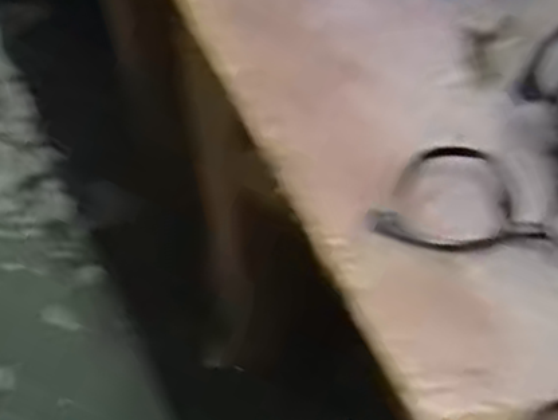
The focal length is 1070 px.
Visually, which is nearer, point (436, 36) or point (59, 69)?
point (436, 36)

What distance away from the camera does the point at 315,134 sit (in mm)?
513

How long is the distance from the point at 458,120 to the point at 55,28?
1.00m

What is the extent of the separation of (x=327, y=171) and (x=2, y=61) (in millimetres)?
1028

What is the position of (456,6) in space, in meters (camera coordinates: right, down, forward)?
(0.092, -0.105, 0.550)

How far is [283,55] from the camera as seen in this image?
535 millimetres

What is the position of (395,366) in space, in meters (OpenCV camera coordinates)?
(0.050, 0.067, 0.459)

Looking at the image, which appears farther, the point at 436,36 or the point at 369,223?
the point at 436,36

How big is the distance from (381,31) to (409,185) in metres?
0.09

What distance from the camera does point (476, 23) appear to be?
0.55 metres

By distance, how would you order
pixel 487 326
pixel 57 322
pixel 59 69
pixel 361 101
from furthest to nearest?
pixel 59 69 > pixel 57 322 > pixel 361 101 > pixel 487 326

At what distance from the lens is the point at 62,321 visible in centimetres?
127.0

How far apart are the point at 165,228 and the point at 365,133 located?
2.648 feet

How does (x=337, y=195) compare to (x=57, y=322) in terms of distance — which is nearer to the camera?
(x=337, y=195)

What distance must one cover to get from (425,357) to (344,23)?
18.2 cm

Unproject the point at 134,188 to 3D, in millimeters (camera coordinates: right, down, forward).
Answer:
(-178, -27, 1323)

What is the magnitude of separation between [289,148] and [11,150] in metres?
0.93

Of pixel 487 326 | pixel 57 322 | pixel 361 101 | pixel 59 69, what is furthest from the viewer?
pixel 59 69

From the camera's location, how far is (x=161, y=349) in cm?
127.7

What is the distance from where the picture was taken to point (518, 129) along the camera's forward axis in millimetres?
508

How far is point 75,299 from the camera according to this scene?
1295 millimetres

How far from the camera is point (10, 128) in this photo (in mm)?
1381

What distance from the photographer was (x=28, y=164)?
4.461ft
